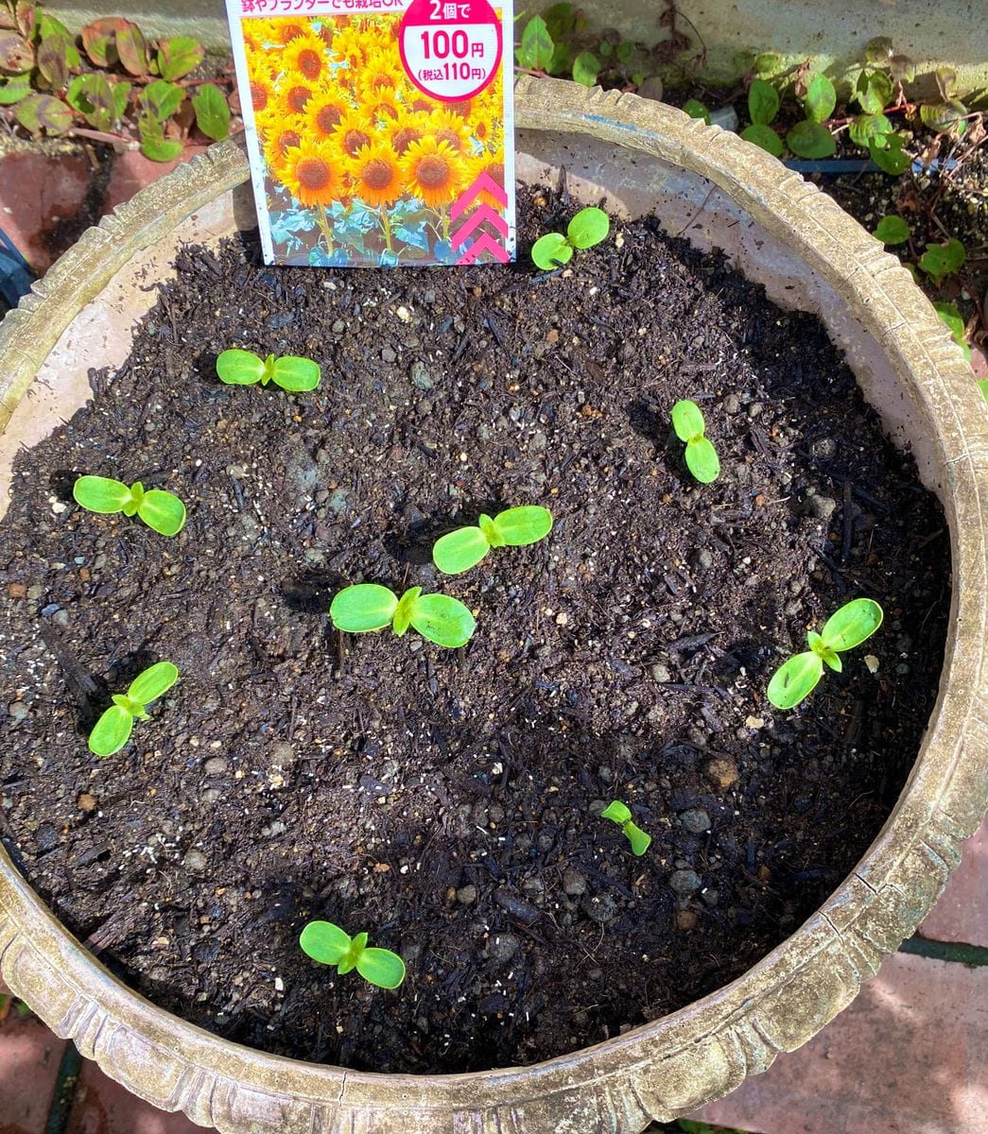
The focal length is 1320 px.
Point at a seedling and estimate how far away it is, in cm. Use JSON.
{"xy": [402, 613], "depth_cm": 49.9}
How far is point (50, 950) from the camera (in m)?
0.465
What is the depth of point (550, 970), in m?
0.488
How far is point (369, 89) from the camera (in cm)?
50.2
